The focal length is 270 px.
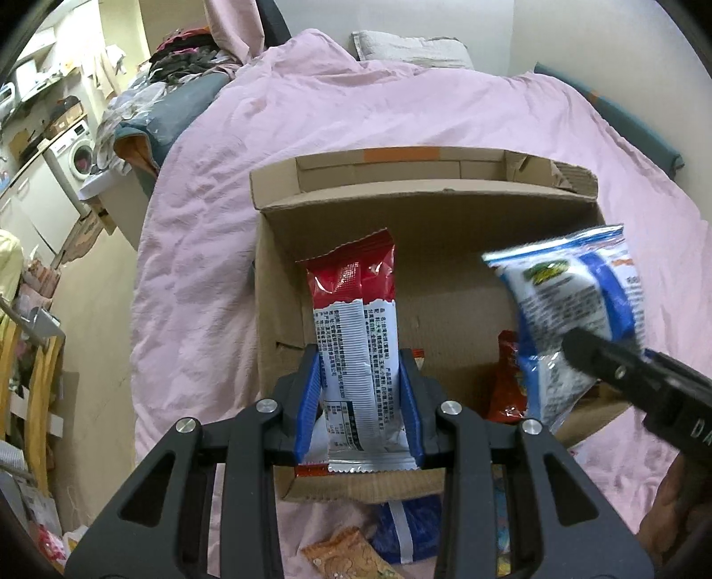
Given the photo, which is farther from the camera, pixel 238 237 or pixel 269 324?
pixel 238 237

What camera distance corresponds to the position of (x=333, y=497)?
0.396 feet

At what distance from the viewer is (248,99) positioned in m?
0.424

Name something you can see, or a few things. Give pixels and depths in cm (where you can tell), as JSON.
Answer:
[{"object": "open cardboard box", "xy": [422, 199], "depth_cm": 16.9}, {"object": "red snack bag", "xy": [507, 384], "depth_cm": 20.1}, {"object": "pink bedspread", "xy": [204, 267], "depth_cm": 30.1}, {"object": "floor", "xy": [89, 303]}]

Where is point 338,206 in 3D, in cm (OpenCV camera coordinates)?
(-1.2, -5.0, 16.8)

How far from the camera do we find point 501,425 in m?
0.071

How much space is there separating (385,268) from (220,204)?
329 mm

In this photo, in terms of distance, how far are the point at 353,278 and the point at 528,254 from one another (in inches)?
3.71

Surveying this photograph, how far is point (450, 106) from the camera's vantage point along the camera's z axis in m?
0.599

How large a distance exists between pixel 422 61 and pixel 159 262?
4.522ft

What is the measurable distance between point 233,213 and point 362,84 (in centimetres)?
66.2

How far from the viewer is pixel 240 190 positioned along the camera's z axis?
35.8 cm

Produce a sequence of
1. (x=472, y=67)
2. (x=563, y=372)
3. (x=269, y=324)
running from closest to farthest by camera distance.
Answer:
(x=563, y=372) → (x=269, y=324) → (x=472, y=67)

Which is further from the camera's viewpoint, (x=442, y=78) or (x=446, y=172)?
(x=442, y=78)

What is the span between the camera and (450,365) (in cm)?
23.0

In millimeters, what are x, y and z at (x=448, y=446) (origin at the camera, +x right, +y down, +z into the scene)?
(26, 45, 65)

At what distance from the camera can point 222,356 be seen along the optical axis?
9.88 inches

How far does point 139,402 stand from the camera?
21.8cm
